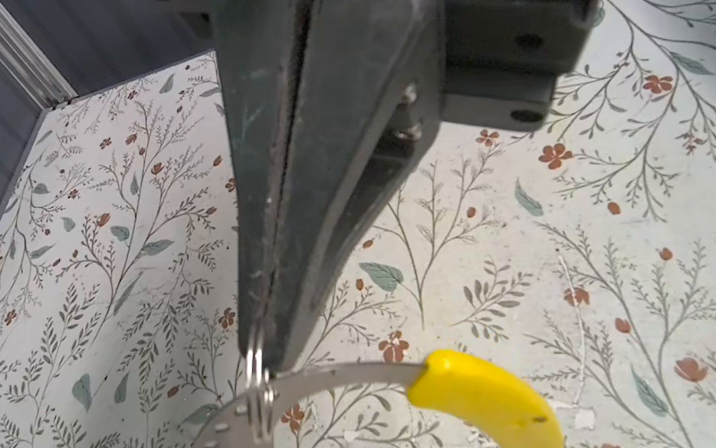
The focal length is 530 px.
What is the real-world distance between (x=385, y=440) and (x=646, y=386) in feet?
0.431

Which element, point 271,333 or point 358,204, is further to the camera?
point 358,204

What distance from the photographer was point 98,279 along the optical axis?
0.454 m

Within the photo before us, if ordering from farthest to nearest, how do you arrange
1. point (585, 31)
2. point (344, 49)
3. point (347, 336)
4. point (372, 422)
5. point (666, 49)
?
1. point (666, 49)
2. point (347, 336)
3. point (372, 422)
4. point (585, 31)
5. point (344, 49)

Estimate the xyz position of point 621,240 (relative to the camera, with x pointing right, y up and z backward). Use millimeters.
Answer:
(144, -8, -355)

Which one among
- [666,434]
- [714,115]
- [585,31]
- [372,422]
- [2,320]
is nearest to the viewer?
[585,31]

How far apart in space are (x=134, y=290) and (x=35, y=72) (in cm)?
44.2

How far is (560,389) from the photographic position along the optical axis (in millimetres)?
318

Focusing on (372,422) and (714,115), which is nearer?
(372,422)

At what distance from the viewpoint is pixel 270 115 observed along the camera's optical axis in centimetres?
10.8

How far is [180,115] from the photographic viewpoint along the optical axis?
0.553 metres

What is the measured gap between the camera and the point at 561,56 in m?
0.134

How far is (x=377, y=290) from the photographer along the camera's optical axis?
0.376m

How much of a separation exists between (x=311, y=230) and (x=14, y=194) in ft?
2.029

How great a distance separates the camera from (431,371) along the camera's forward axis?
0.433ft

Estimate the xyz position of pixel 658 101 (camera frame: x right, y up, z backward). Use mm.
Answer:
(185, 75, -401)

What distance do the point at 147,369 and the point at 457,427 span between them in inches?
8.79

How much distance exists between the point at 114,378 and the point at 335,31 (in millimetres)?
373

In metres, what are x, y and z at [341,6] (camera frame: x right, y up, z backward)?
(-0.004, 0.039, -0.103)

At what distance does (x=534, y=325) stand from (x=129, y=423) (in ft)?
0.908

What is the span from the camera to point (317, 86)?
0.345 ft

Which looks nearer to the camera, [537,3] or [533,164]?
[537,3]

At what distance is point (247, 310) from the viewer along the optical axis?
114 mm
